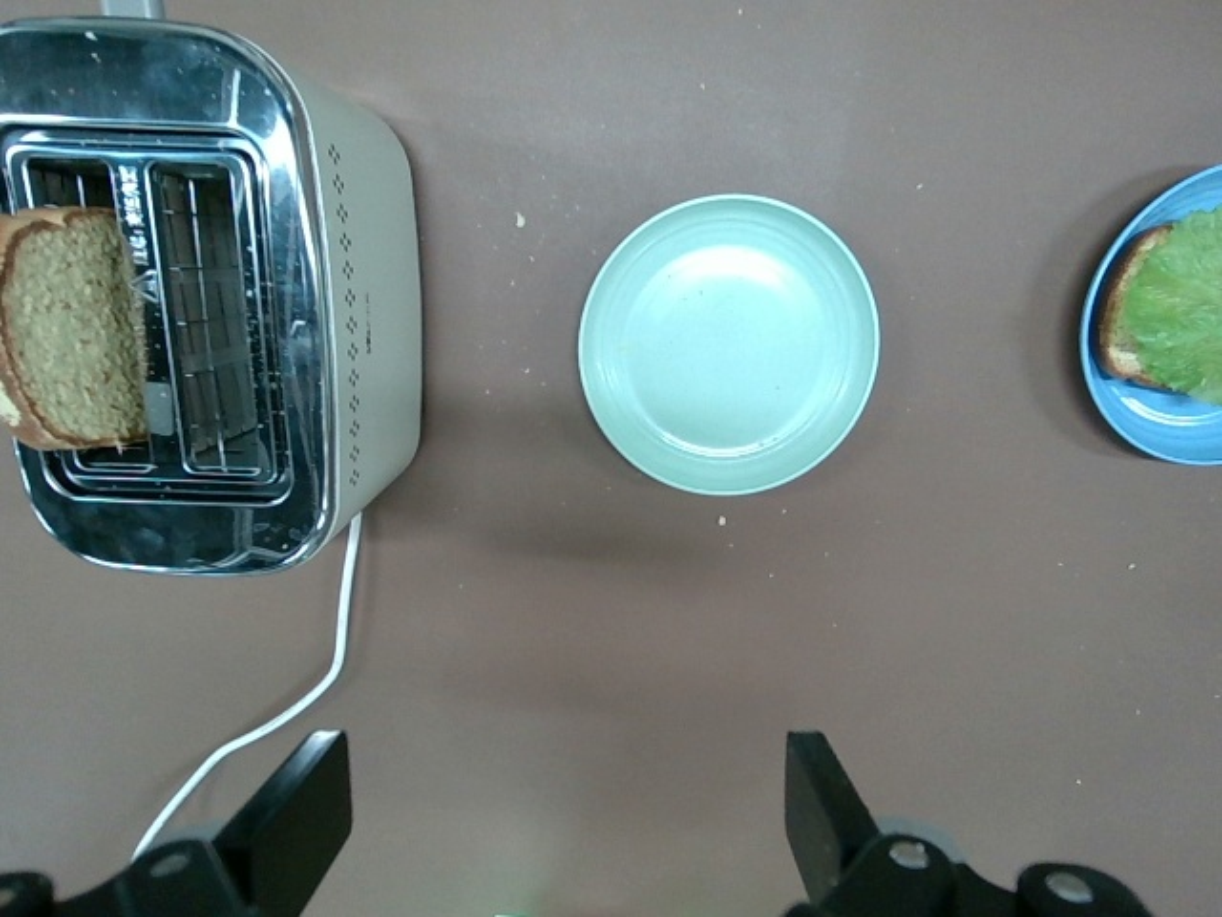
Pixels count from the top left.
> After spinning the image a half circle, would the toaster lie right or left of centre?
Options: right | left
right
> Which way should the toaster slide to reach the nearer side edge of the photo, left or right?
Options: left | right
left
